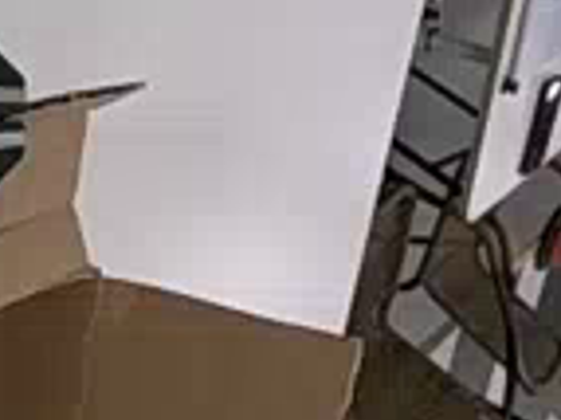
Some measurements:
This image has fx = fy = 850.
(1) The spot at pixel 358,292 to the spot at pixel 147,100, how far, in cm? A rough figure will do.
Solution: It's about 137 cm.
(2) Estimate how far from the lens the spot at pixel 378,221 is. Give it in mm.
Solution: Somewhere near 1629 mm.
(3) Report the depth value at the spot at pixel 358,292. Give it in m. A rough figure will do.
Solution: About 1.72 m from the camera.
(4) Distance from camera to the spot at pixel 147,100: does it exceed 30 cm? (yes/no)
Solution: Yes
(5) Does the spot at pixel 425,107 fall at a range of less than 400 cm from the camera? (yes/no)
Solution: Yes
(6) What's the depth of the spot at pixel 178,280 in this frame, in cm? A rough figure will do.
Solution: Maybe 46 cm.
